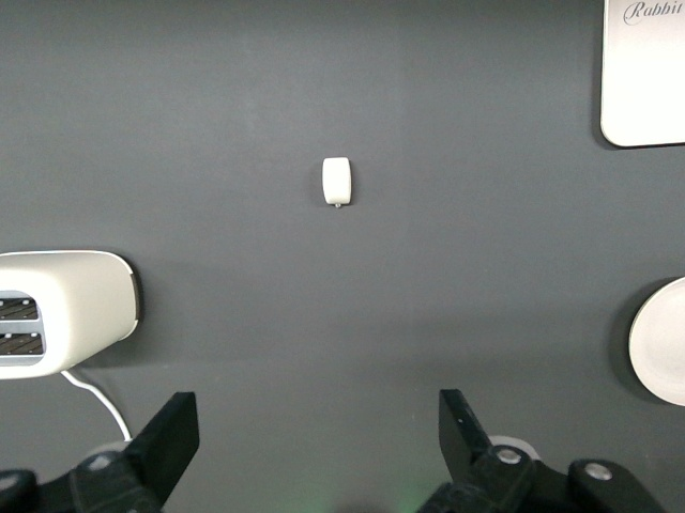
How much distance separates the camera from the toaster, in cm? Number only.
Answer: 50.3
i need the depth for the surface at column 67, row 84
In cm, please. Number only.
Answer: 57.7
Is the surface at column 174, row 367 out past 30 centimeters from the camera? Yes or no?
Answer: Yes
